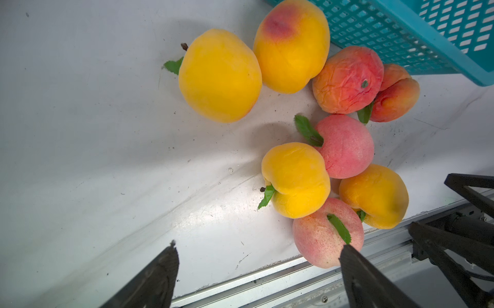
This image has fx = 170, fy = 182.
- measured fingertip distance to the teal basket near x=434, y=36: 0.22 m.
- left/right shift for the green leaf near x=306, y=130: Right 0.07 m.
- Aim at the green leaf near x=306, y=130 image vertical direction: Up.
